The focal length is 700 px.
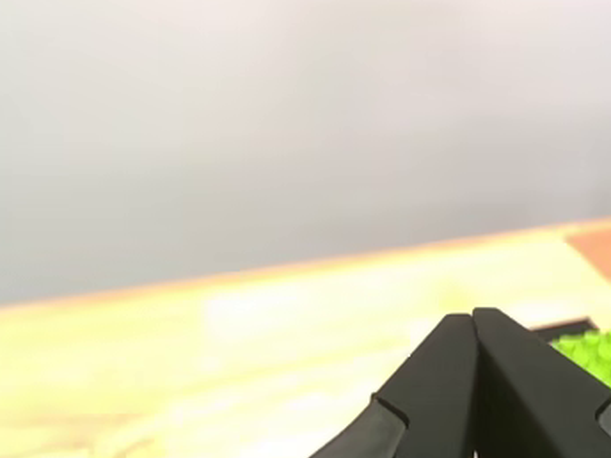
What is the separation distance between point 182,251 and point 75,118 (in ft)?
0.774

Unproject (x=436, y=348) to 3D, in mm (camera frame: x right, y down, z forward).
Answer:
(17, 15, 87)

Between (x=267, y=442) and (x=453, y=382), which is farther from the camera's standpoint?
(x=267, y=442)

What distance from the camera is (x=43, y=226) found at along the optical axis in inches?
39.84

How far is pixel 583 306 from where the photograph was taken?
0.426 m

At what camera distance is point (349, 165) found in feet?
3.413

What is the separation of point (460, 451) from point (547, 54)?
3.454 feet

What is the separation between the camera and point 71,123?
960 millimetres

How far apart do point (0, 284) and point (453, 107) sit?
2.269 feet

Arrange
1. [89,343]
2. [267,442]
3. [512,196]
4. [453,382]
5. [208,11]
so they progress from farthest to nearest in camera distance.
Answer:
[512,196], [208,11], [89,343], [267,442], [453,382]

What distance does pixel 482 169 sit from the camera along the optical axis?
3.524 feet

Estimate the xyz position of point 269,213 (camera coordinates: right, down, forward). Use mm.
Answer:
(-51, -23, 1053)

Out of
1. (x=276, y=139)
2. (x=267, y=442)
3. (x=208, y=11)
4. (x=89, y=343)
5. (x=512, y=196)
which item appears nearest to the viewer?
(x=267, y=442)

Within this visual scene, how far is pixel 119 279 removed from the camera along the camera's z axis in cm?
106.1

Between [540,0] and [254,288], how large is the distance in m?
0.724

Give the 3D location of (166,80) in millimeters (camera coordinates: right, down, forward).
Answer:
(-181, -197, 955)

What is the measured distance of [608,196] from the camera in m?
1.128

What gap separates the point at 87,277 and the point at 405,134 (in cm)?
50.4

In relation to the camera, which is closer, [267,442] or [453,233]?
[267,442]

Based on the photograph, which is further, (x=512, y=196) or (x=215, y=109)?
(x=512, y=196)

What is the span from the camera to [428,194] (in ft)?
3.534

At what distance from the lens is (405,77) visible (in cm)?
99.8

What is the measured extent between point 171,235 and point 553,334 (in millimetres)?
725
